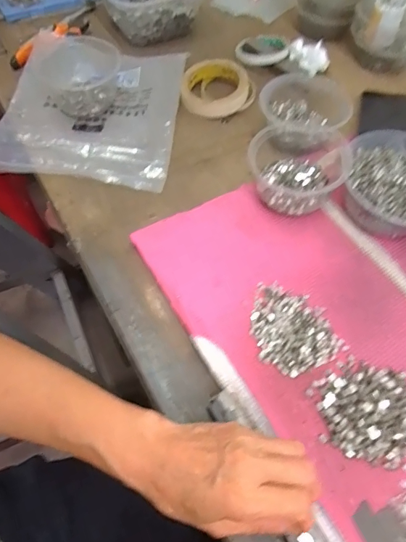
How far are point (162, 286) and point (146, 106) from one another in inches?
11.53

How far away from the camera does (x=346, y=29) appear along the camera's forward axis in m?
0.673

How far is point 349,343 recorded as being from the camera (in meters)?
0.400

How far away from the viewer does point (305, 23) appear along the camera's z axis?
68.3cm

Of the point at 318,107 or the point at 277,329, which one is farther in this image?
the point at 318,107

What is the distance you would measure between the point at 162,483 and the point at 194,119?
460mm

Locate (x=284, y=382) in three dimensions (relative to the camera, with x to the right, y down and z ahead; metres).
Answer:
(0.077, 0.105, 0.382)

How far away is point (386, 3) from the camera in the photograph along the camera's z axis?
1.835 feet

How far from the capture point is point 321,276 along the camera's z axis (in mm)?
435

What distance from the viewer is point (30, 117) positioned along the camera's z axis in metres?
0.566

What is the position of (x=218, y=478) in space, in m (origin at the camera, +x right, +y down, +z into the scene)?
(0.011, 0.141, 0.276)

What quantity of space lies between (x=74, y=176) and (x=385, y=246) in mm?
382

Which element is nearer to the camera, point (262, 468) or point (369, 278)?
point (262, 468)

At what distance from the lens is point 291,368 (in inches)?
15.18

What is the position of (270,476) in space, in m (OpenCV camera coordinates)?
(0.047, 0.141, 0.278)

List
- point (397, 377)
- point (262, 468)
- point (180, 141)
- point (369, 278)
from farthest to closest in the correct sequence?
point (180, 141), point (369, 278), point (397, 377), point (262, 468)

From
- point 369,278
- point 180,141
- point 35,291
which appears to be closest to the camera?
point 369,278

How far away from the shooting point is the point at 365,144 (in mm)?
472

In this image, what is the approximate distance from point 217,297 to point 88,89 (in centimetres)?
36.2

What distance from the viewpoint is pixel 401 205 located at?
42.1 centimetres

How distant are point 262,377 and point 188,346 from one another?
0.258 feet

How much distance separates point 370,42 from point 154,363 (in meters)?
0.574

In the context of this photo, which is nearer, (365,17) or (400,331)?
(400,331)
